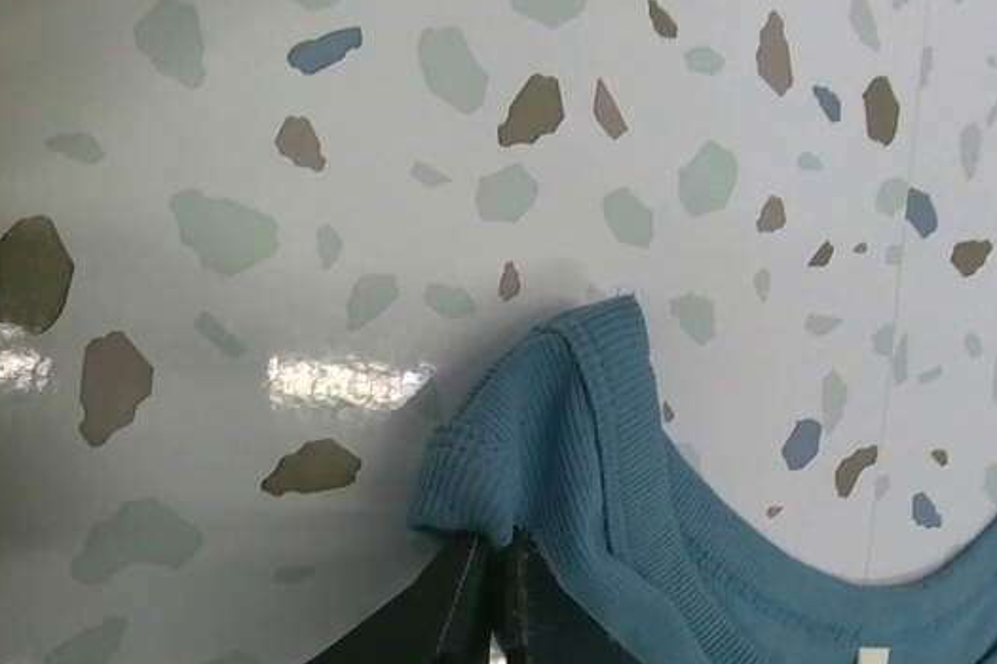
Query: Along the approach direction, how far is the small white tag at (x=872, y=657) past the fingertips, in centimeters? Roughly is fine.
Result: The small white tag at (x=872, y=657) is 1 centimeter ahead.
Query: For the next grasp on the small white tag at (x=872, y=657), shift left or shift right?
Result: Looks like right.
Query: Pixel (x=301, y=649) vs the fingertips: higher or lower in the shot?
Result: In the shot, pixel (x=301, y=649) appears lower than the fingertips.
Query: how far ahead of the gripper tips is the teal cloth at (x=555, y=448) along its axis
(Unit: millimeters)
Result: About 22 millimeters, forward only.
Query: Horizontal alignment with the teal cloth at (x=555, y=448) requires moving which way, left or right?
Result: Right, as far as I can tell.
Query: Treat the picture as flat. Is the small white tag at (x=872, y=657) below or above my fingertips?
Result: The small white tag at (x=872, y=657) appears below the fingertips in the picture.
